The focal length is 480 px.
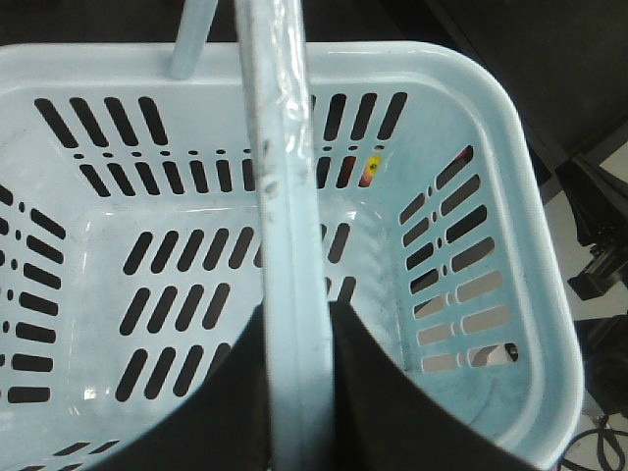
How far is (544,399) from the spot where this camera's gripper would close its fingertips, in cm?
13.2

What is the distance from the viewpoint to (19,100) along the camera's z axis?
0.24 metres

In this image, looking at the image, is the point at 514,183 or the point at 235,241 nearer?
the point at 514,183

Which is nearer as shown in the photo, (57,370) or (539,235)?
(539,235)

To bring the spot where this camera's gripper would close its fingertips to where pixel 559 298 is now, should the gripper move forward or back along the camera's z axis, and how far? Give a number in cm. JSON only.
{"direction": "forward", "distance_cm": 8.7}

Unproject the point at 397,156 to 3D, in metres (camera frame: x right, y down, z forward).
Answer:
(0.062, -0.037, 0.312)

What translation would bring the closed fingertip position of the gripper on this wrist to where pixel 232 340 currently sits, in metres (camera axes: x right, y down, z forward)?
(-0.047, 0.056, 0.208)

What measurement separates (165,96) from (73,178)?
98 millimetres

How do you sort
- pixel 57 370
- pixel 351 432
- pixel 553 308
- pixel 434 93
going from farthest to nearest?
1. pixel 57 370
2. pixel 434 93
3. pixel 553 308
4. pixel 351 432

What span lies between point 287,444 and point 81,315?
0.27 metres

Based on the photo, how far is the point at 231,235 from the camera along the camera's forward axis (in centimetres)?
35.0

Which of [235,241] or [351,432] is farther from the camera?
[235,241]

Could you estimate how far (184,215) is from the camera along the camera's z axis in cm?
35.0

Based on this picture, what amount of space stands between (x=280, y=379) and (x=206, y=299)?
0.845 feet

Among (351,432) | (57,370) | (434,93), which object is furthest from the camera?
(57,370)

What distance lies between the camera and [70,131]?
0.27 metres

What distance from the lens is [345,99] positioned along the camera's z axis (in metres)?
0.26

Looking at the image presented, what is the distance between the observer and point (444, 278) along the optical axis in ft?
0.93

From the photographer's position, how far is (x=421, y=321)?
0.31 metres

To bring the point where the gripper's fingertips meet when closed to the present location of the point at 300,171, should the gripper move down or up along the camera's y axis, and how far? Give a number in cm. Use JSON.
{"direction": "up", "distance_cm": 3.9}

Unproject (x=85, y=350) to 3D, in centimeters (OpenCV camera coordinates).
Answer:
(-13.7, 8.7, 31.3)

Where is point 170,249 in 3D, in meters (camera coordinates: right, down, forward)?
(-0.092, 0.025, 0.341)

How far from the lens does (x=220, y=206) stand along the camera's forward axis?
355 mm

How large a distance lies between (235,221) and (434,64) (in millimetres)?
178

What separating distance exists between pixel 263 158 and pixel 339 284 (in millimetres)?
255

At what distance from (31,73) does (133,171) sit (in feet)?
0.31

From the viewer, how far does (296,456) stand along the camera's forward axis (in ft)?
0.28
